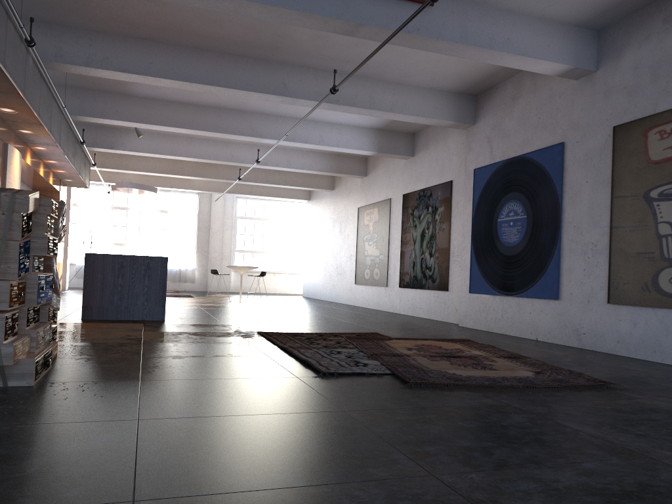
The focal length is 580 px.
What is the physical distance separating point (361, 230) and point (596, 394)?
1175cm

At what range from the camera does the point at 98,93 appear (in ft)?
34.7

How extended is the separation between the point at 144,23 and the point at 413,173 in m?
6.61

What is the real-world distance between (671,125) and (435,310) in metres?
6.08

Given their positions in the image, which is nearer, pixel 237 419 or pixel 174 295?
pixel 237 419

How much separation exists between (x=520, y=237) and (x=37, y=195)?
647cm

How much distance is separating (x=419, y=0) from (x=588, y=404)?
4623mm

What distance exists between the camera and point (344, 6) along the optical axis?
6.12 m

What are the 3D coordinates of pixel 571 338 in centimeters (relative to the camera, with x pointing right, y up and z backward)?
(271, -95, -746)

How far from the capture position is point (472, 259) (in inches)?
386

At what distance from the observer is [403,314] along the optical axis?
12739mm

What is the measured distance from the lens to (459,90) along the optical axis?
32.0 ft

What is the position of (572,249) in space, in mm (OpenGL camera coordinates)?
(2741, 203, -7521)

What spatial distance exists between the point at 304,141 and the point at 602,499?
10566 millimetres

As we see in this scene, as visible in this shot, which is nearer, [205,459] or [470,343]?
[205,459]

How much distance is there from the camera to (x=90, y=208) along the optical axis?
20.9m

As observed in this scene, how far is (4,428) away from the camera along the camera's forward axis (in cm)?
270

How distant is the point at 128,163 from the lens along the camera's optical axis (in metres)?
16.1

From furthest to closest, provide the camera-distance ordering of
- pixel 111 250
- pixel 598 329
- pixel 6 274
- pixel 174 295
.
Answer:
1. pixel 111 250
2. pixel 174 295
3. pixel 598 329
4. pixel 6 274

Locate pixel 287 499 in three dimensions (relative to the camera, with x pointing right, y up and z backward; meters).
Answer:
(-0.25, -0.80, -1.98)

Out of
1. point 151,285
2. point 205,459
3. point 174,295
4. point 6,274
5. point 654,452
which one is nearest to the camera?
point 205,459

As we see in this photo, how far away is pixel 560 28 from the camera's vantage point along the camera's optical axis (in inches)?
278

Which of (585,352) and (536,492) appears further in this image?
(585,352)
